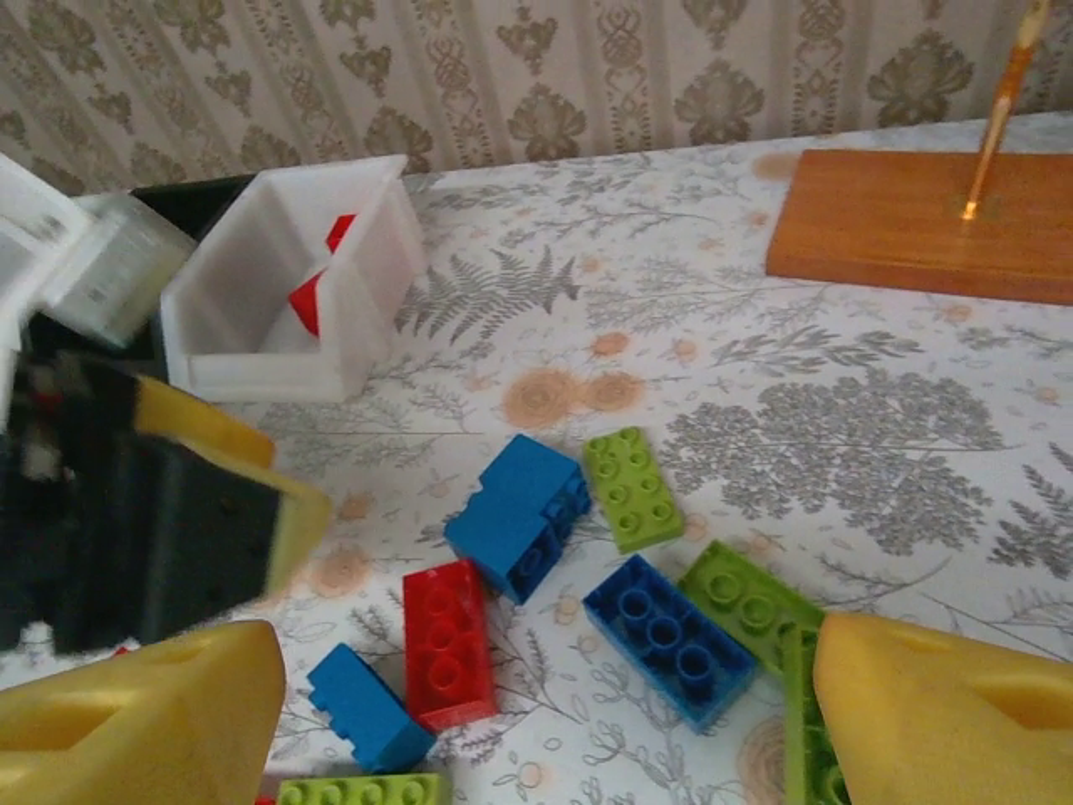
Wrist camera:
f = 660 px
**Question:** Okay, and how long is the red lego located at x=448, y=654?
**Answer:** roughly 6.6 centimeters

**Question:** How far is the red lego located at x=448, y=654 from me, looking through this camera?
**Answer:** roughly 26.8 centimeters

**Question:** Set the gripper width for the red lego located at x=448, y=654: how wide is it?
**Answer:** roughly 3.5 centimeters

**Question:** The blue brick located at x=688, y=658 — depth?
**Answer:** roughly 24.9 centimeters

